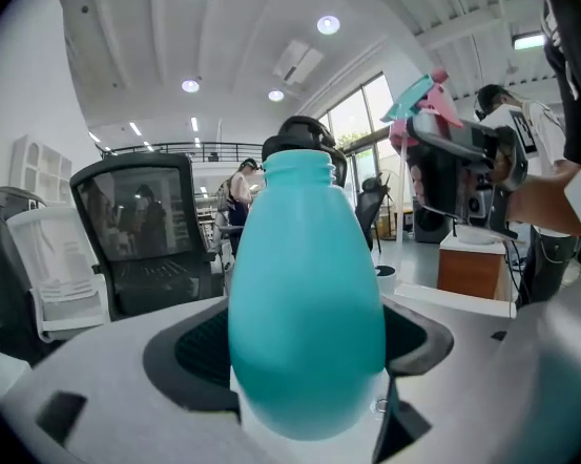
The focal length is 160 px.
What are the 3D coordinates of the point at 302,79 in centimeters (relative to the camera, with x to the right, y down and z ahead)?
(27.7, -489.4, 378.9)

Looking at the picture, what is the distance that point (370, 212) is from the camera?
54.59 inches

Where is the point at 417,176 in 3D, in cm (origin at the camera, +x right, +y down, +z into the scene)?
(15.1, -6.4, 14.8)

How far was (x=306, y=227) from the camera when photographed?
0.08 metres

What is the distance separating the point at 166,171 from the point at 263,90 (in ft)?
19.91

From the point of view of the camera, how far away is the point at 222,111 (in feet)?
14.17

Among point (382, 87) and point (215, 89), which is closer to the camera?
point (382, 87)

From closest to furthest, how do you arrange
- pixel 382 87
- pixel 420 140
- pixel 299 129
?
pixel 420 140
pixel 299 129
pixel 382 87

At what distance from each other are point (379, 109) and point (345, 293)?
5078 millimetres

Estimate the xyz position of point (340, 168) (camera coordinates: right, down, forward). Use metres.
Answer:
(0.258, -0.328, 0.752)

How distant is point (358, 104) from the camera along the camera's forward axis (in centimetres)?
364.8

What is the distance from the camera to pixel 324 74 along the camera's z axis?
137.67 inches

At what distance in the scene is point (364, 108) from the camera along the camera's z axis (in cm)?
355.1

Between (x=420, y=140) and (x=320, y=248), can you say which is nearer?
(x=320, y=248)

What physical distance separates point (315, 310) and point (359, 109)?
5.54 meters

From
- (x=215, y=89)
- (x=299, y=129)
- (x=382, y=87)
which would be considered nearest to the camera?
(x=299, y=129)

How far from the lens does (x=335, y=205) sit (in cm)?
8.2

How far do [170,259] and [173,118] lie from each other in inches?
232.57

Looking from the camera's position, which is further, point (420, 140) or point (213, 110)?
point (213, 110)

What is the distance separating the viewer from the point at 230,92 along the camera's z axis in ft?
13.11

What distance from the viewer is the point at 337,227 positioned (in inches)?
3.06

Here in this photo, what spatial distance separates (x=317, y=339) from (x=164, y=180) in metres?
0.54

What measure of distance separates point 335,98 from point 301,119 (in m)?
5.38
